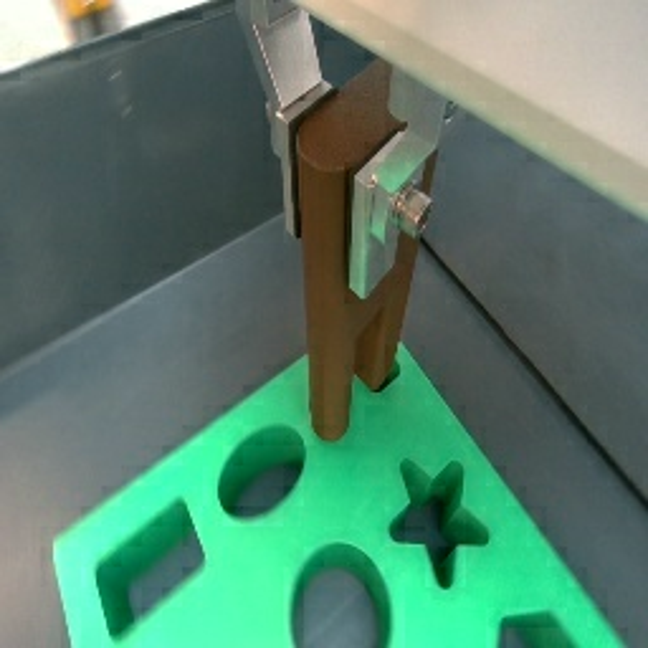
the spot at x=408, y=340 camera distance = 34.4 cm
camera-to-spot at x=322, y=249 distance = 13.3 cm
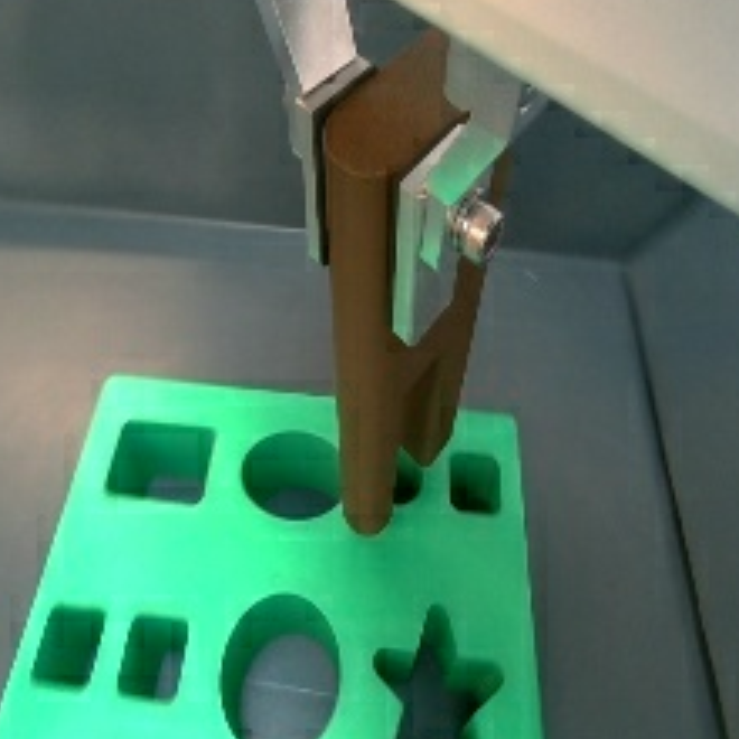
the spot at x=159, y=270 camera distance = 40.0 cm
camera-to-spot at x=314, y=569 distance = 24.9 cm
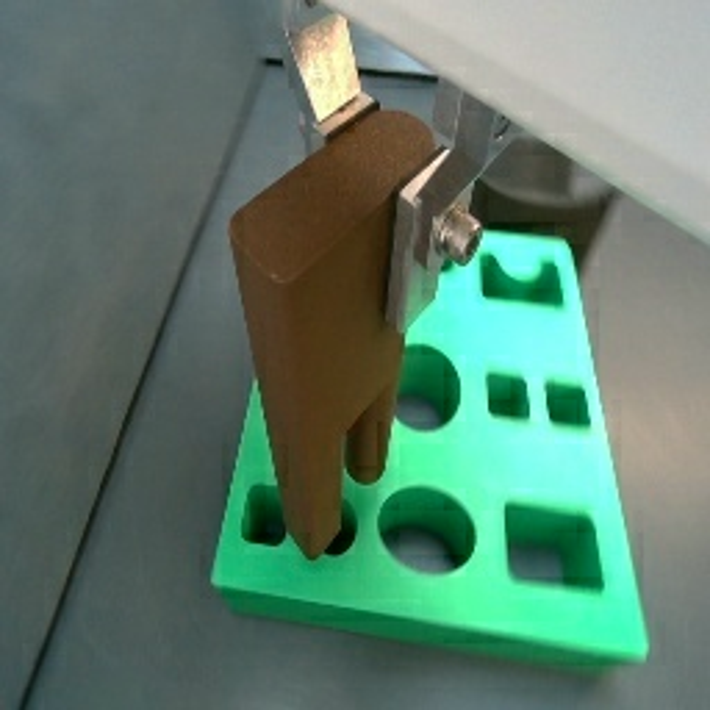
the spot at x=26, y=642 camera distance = 25.8 cm
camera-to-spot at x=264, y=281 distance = 11.1 cm
